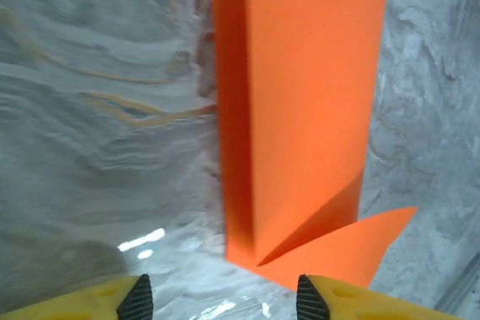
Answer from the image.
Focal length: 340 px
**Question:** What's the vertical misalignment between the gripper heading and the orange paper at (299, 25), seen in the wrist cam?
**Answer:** 6.7 centimeters up

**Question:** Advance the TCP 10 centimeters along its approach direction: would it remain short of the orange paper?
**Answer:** no

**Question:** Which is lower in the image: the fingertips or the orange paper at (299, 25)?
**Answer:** the fingertips

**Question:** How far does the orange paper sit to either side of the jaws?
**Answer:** 2.6 centimeters to the right

